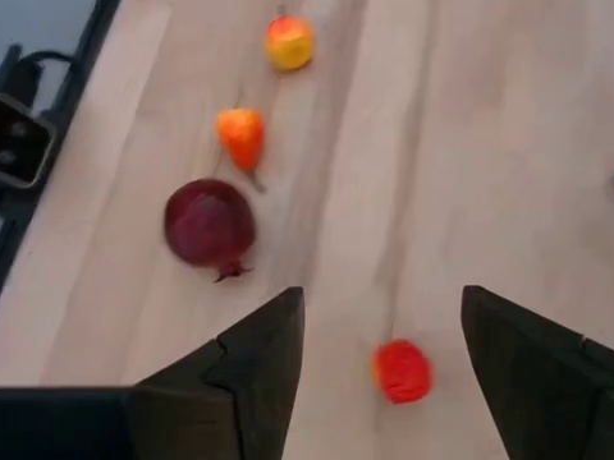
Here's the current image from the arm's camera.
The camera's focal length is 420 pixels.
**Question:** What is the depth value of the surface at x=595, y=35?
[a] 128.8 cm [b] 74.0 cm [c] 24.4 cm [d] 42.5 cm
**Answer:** [c]

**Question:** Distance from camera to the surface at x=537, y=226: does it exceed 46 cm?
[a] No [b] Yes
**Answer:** [a]

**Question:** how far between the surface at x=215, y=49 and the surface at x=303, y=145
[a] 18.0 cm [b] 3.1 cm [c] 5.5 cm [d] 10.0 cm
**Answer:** [d]

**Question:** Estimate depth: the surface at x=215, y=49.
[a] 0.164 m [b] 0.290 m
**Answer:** [b]

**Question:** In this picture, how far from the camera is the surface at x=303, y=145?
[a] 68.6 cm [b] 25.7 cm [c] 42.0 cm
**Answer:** [b]

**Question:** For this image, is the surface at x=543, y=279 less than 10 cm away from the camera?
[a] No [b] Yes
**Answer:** [a]

